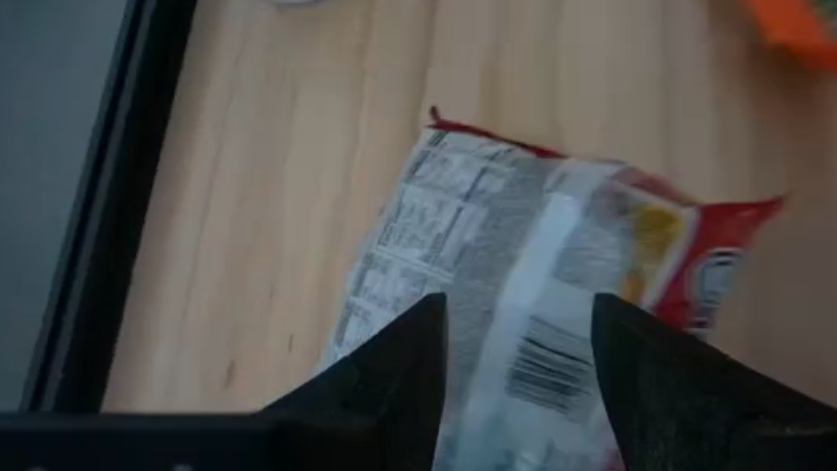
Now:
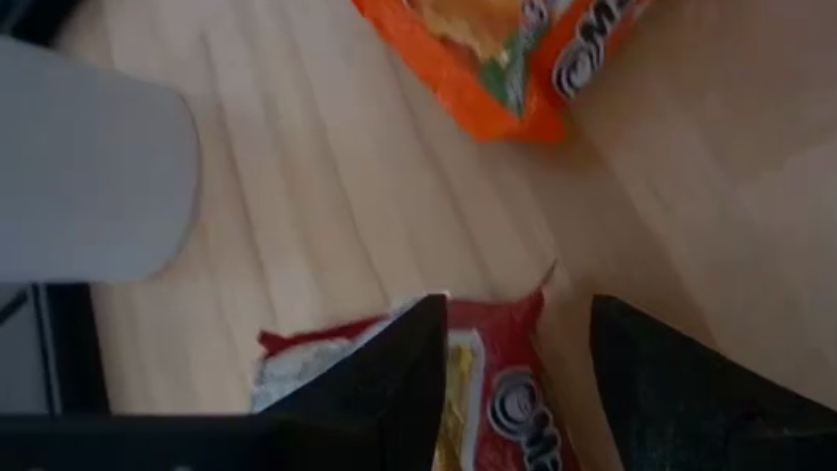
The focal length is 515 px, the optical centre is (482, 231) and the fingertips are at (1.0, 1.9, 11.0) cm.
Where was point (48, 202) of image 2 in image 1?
out of view
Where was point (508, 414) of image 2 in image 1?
[705, 281]
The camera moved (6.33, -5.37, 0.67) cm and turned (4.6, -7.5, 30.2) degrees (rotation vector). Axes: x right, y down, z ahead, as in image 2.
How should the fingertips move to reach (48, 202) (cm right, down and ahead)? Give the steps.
Match in image 1: out of view, so can't triangulate
Depth by eye ≈ 19.2 cm
Right of the camera ≈ -16.4 cm
Down from the camera ≈ -1.1 cm
From the fingertips = (right, down, depth) - fingertips = (-16.4, -1.1, 19.2) - (1.0, 1.9, 11.0) = (-17.4, -3.0, 8.2) cm
Is that point where the fingertips would close? no
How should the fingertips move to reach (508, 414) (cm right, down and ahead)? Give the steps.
Match in image 1: (705, 281)
Lens distortion: small
With the camera's turn undone = (705, 281) rotated by (-4.6, 7.5, -30.2) degrees = (793, 180)
Disparity in x = 793 - 508 = 285 px
Pixels from centre = 793 - 482 = 311 px
Depth = (focal length × move right - pixels from centre × move ahead) / disparity = (515 × 6.33 - 311 × 0.67) / 285 = (3259.95 - 208.37) / 285 = 3051.58 / 285 = 10.7 cm
Right of the camera = (x - centre x) × depth / focal length = (508 - 482) × 10.7 / 515 = 0.5 cm
Down from the camera = (y - centre y) × depth / focal length = (414 - 231) × 10.7 / 515 = 3.8 cm
From the fingertips = (right, down, depth) - fingertips = (0.5, 3.8, 10.7) - (1.0, 1.9, 11.0) = (-0.5, 1.9, -0.3) cm
Is that point where the fingertips would close? maybe
